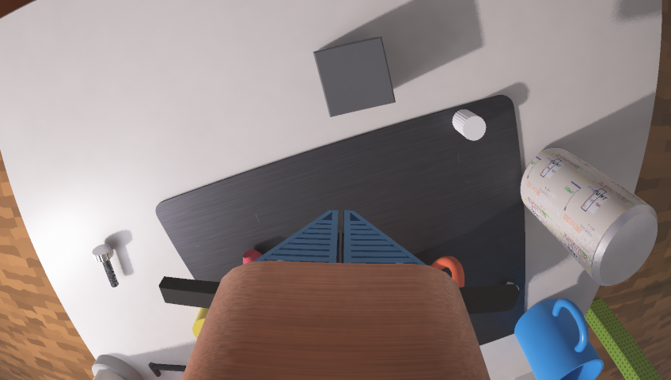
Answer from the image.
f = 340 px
(1) Estimate the distance between the camera and the hex key at x=165, y=367.
[a] 392 mm
[b] 688 mm
[c] 223 mm
Solution: [a]
(2) Which one is more distant from the lens: the cap at x=469, y=124 or pixel x=435, y=165?
[a] pixel x=435, y=165
[b] the cap at x=469, y=124
Solution: [a]
(3) am i right that the can at x=589, y=214 is further from camera than the mug at x=558, y=342
[a] Yes
[b] No
Solution: [b]
(4) In this image, which is closer: pixel x=648, y=230 or the bolt at x=104, y=256?
[a] the bolt at x=104, y=256
[b] pixel x=648, y=230
Solution: [b]
(5) How far away does the cube at x=354, y=76 sit from the point where this was shot?
[a] 97 mm
[b] 208 mm
[c] 45 mm
[d] 445 mm
Solution: [b]
(6) Can you tell how far pixel x=84, y=260 is from the camera?
[a] 538 mm
[b] 325 mm
Solution: [b]
